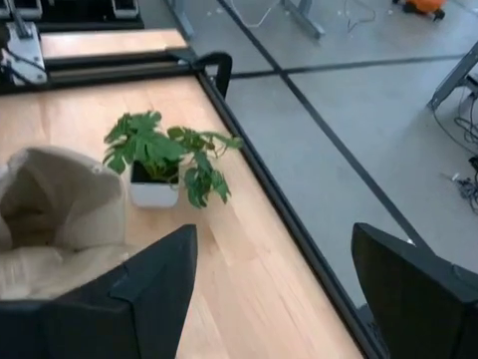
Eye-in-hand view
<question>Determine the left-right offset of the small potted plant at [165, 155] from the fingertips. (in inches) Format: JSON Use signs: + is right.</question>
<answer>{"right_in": -4.0}</answer>
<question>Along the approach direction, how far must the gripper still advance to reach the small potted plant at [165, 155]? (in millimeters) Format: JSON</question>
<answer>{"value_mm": 271}</answer>
